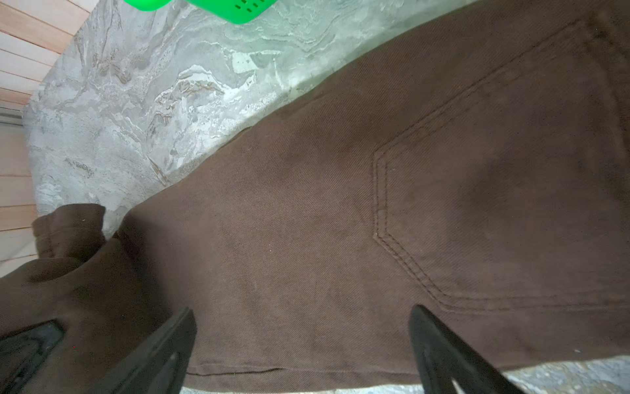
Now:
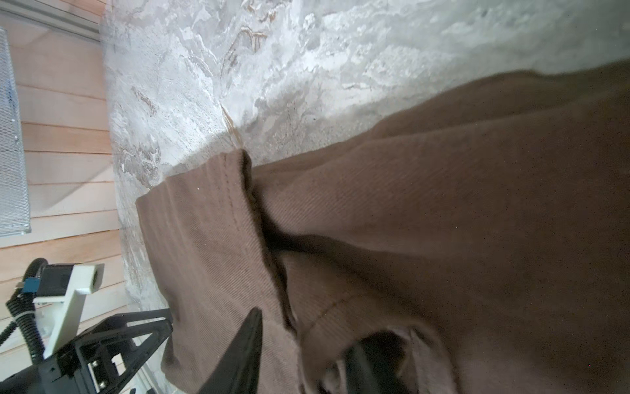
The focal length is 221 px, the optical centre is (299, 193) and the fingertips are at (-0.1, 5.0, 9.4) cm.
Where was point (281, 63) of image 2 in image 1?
[181, 130]
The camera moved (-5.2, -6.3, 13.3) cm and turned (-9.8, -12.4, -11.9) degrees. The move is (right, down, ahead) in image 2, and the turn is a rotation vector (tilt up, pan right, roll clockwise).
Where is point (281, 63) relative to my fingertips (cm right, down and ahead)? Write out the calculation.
Same point in image 1: (181, 130)
Lens distortion: small
With the camera's turn undone = (181, 130) rotated by (9.8, 12.4, 11.9) degrees = (249, 75)
Disparity in x = 249 − 281 = -32 px
Pixels from centre = 249 − 299 = -50 px
Depth = (focal length × move right − pixels from centre × move ahead) / disparity = (221 × (-5.2) − (-50) × 13.3) / (-32) = (-1149.2 − (-665)) / (-32) = -484.2 / (-32) = 15.1 cm
Right of the camera ≈ -1.3 cm
Down from the camera ≈ -8.3 cm
From the fingertips = (right, down, depth) − fingertips = (-1.3, -8.3, 15.1) − (-0.1, 5.0, 9.4) = (-1.2, -13.3, 5.7) cm
Between the fingers? no
